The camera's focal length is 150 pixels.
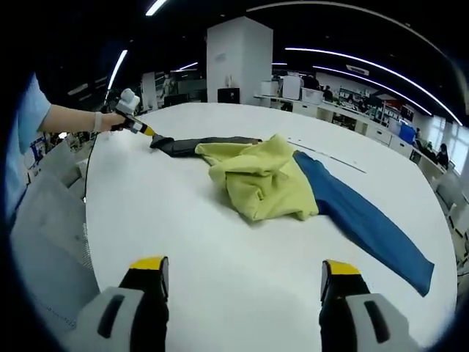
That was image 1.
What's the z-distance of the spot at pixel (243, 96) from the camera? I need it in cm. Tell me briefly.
240.0 cm, roughly.

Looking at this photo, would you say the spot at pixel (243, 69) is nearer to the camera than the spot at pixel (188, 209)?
No.

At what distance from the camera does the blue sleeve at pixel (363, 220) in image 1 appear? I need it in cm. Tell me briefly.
19.8 cm from the camera.

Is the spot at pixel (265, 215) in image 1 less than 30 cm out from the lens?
Yes.

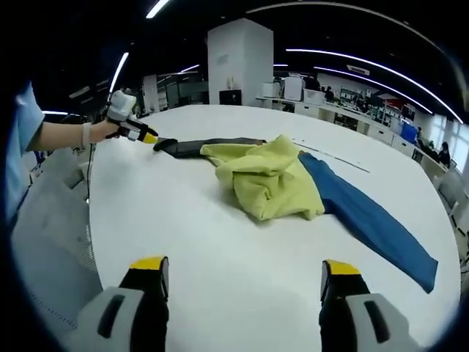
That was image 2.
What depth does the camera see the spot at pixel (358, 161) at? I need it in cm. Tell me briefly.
37.0 cm from the camera.

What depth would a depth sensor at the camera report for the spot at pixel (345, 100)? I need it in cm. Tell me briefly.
That's 408.6 cm.

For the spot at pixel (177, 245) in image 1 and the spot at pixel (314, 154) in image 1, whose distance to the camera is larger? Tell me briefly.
The spot at pixel (314, 154) in image 1.

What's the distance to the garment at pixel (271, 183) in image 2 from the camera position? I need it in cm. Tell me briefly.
Estimated at 22.6 cm.

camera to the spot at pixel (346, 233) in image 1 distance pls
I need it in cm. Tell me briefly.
18.4 cm, roughly.

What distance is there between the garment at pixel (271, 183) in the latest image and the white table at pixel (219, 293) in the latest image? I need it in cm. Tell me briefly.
Around 16.2 cm, point to point.

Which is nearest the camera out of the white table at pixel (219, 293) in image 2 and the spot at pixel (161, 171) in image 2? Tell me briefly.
Pretty sure it's the white table at pixel (219, 293) in image 2.

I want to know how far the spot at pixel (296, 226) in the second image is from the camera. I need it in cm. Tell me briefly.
I'd estimate 19.8 cm.

